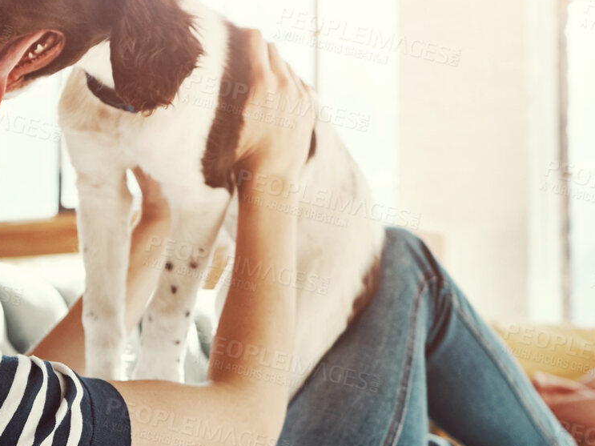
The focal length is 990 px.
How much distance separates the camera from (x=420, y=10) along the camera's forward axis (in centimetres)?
253

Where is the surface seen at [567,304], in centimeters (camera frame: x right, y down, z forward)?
(70, 22, 262)

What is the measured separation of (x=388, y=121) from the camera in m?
2.58

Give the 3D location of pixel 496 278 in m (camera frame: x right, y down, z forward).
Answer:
(0.48, 0.14, 2.46)

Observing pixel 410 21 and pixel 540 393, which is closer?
pixel 540 393

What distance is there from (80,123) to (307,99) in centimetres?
22

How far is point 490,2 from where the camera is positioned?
2.51 meters

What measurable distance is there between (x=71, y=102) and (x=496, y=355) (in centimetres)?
55

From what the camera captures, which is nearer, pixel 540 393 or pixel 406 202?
pixel 540 393

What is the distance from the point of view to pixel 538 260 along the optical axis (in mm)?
2502

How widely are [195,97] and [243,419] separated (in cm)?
28

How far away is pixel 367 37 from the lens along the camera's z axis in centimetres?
258

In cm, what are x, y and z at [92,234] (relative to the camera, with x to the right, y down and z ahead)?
(-19, 1, 91)

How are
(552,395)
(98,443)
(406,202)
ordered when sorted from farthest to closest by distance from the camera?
(406,202)
(552,395)
(98,443)

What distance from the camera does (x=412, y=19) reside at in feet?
8.28

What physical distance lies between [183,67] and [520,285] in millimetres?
1757

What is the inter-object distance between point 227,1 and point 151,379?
1283 mm

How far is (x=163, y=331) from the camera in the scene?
2.97 feet

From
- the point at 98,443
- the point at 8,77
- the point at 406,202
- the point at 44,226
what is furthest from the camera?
the point at 406,202

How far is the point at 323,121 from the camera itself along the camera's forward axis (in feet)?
3.23

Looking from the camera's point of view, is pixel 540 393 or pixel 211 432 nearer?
pixel 211 432

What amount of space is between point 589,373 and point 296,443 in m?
1.15

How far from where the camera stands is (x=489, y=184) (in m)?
2.48
